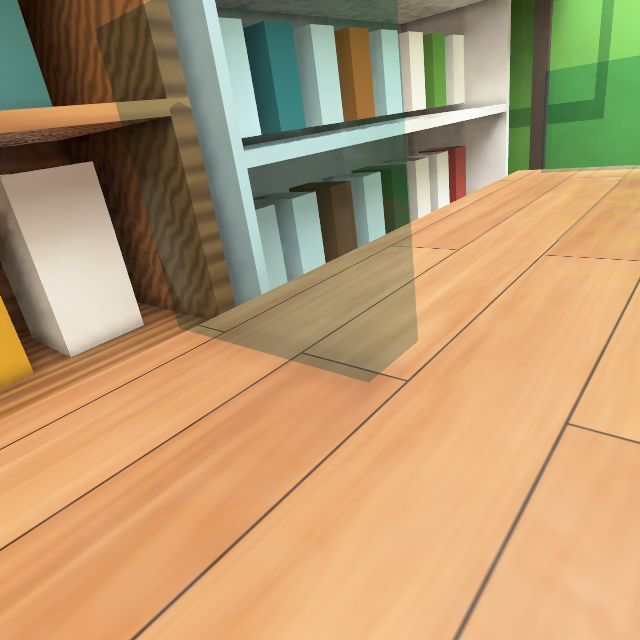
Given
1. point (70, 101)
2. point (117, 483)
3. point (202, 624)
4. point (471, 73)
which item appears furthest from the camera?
point (471, 73)

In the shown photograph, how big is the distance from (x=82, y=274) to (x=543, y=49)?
195.7cm

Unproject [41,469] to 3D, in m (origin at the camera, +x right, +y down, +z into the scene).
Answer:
(-0.190, 0.102, 0.315)

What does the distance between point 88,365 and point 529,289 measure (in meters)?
0.84

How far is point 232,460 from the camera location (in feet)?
0.97

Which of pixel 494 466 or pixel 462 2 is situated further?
pixel 462 2

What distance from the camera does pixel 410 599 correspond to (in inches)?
7.72

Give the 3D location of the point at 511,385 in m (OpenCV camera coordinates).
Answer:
(0.136, 0.047, 0.329)

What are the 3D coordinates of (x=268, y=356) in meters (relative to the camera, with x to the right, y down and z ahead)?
(-0.047, 0.033, 0.425)

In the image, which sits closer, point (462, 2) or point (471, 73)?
point (462, 2)

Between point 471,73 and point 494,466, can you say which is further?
point 471,73

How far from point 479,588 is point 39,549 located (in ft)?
0.74

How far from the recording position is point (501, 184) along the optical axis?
1.07m

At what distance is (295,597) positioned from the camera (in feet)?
0.67

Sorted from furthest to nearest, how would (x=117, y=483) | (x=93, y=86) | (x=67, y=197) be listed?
(x=93, y=86), (x=67, y=197), (x=117, y=483)

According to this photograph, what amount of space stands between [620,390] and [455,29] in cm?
223.9

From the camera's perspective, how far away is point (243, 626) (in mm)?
195

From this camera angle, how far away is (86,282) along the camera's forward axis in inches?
39.53

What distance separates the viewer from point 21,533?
0.862ft

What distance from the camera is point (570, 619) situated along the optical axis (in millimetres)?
180

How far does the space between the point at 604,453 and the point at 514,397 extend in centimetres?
6.7

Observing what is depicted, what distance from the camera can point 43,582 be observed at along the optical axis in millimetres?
230

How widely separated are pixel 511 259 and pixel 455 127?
6.210 ft
